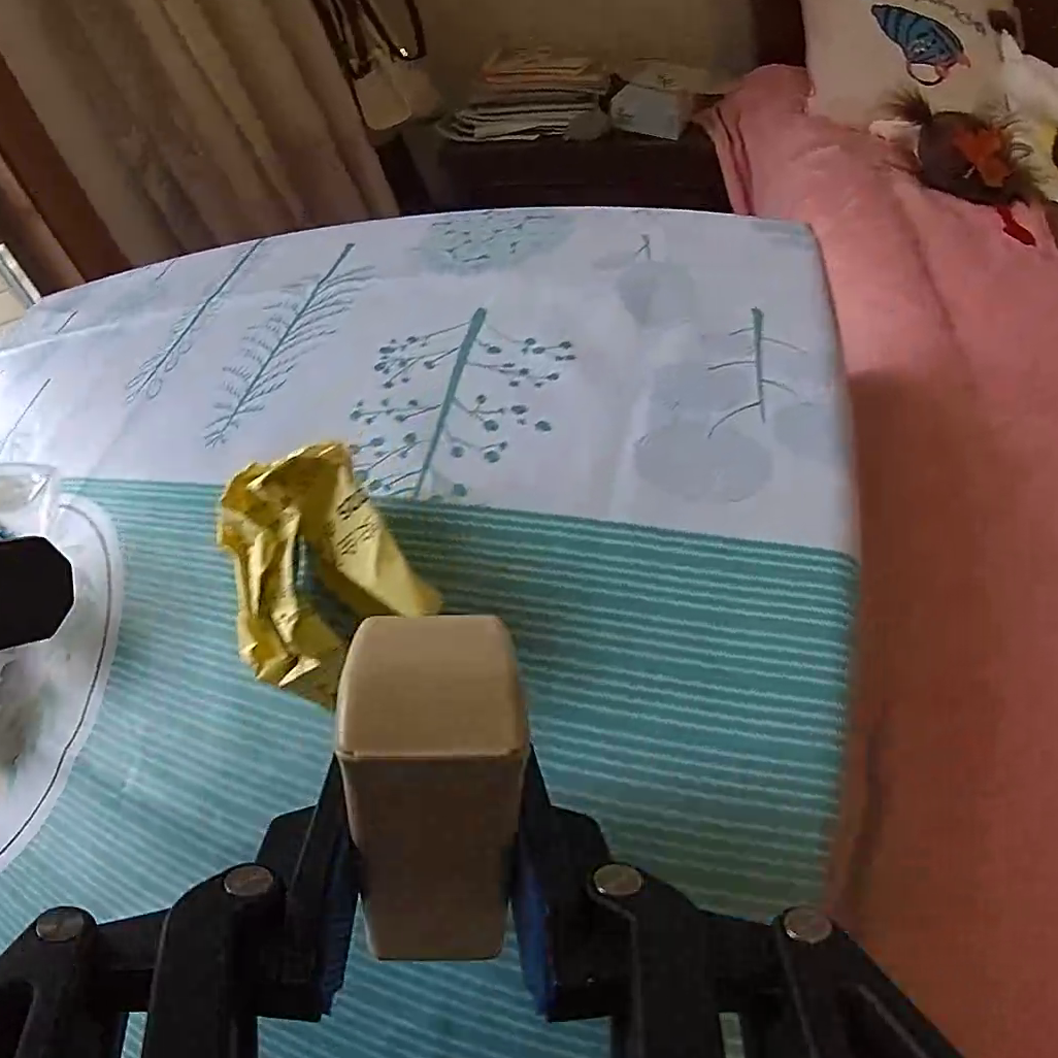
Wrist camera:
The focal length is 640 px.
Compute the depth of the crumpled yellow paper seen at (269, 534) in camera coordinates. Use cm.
15.8 cm
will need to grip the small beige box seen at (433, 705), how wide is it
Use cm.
2.5 cm
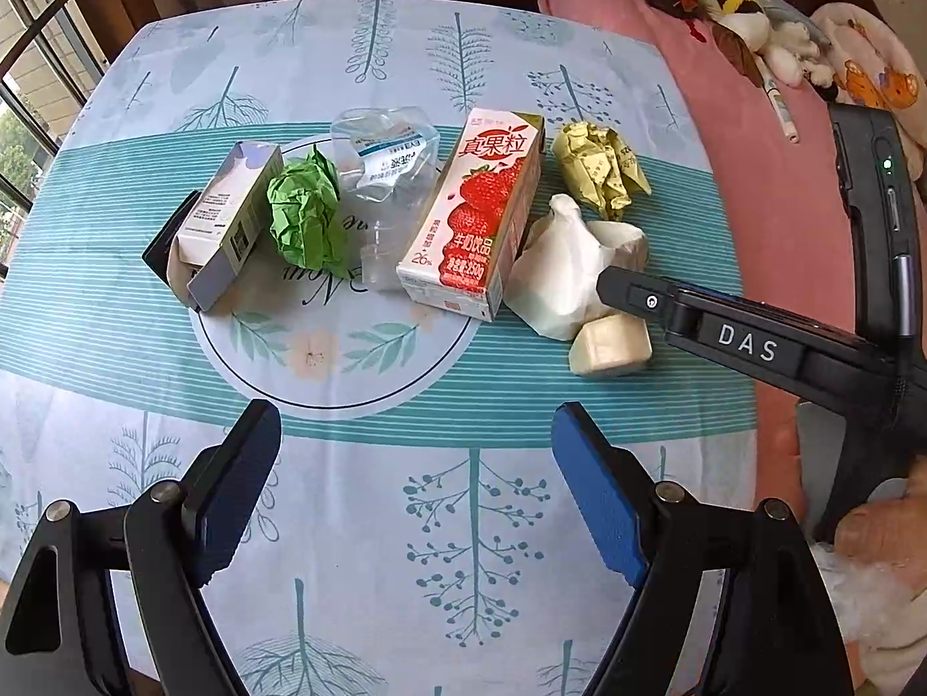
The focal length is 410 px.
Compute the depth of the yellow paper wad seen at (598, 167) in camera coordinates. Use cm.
25.5 cm
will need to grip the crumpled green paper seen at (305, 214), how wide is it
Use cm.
3.8 cm
